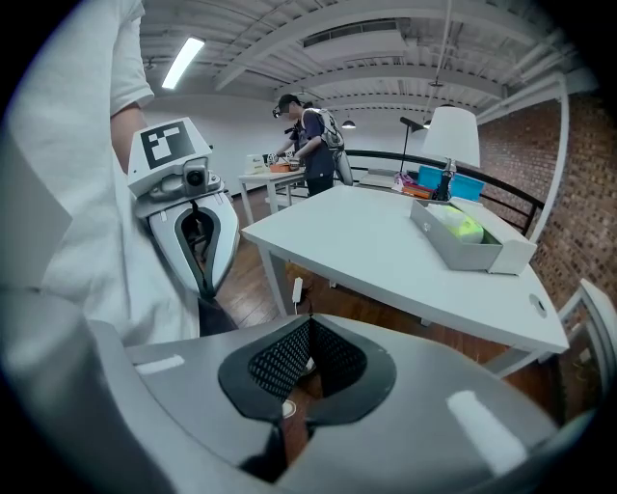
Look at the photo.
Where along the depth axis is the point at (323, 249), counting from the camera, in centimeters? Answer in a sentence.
The point at (323, 249) has a depth from the camera of 27.5 cm.
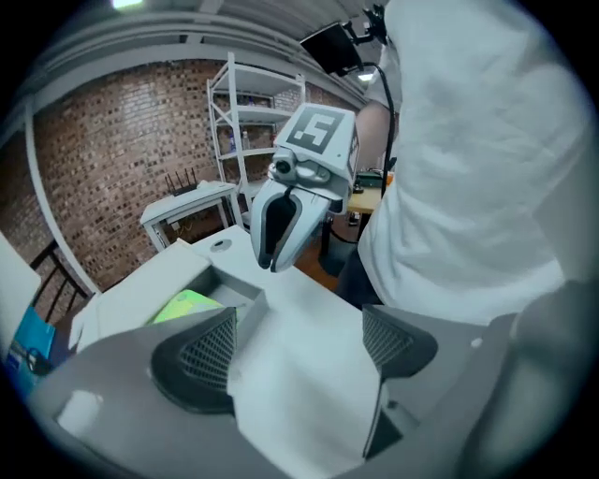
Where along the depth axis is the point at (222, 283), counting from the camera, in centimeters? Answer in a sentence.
The point at (222, 283) has a depth from the camera of 25.5 cm.
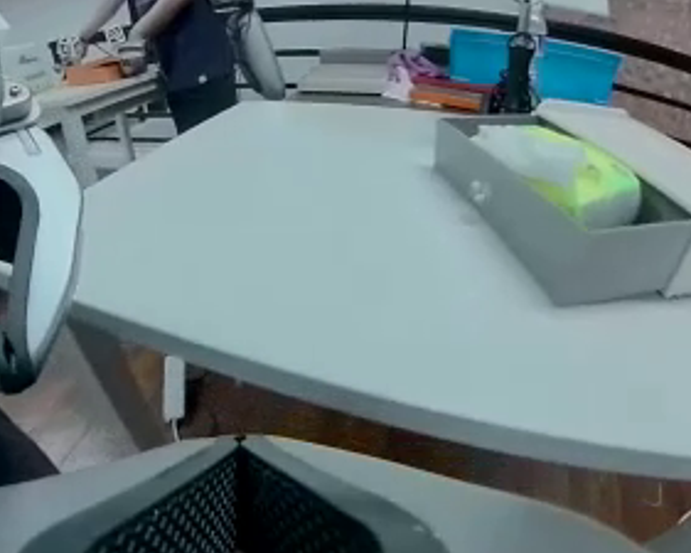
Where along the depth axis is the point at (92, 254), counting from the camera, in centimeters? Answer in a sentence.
The point at (92, 254) has a depth from the camera of 24.9 cm.
